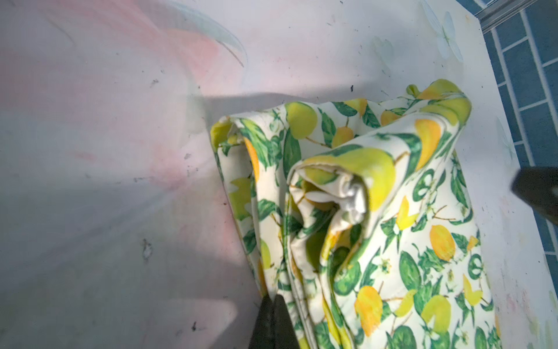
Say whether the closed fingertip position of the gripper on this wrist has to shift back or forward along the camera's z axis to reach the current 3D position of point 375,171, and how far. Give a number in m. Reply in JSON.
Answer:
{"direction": "back", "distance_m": 0.028}

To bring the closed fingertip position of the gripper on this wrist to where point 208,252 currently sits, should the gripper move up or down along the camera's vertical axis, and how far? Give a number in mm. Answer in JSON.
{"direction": "up", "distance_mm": 24}

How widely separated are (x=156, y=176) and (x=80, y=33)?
6.0 cm

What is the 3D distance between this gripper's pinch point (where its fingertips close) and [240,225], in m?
0.037

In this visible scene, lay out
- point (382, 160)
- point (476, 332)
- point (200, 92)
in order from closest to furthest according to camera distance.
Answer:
point (382, 160) < point (200, 92) < point (476, 332)

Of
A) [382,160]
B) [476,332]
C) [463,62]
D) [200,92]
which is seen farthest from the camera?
[463,62]

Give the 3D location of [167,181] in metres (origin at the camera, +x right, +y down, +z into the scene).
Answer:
(-0.046, -0.003, 0.086)

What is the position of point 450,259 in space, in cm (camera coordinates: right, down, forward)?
(13.5, 5.0, 14.8)

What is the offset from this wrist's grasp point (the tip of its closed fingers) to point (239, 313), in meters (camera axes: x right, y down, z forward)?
(-0.015, 0.004, -0.001)

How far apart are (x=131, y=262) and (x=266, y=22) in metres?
0.144

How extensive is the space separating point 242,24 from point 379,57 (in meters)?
0.144

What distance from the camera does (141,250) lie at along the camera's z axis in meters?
0.078

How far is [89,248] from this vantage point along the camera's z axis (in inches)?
2.78

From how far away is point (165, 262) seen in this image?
8.1cm

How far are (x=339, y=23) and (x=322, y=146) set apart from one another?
12.8 cm

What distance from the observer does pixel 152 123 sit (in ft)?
0.282

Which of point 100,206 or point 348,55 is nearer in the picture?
point 100,206

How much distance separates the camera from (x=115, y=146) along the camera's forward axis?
0.079m

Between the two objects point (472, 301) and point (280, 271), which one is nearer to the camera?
point (280, 271)

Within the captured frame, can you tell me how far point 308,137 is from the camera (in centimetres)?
9.9

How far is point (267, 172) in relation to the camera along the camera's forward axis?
0.257 feet

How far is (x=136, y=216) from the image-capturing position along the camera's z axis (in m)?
0.079

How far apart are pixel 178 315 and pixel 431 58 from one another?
363 millimetres

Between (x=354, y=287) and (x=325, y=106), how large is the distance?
90 millimetres

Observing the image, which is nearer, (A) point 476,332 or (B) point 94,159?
(B) point 94,159

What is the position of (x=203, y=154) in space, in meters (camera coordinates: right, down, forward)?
(-0.033, -0.015, 0.095)

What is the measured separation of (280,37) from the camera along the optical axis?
12.9 centimetres
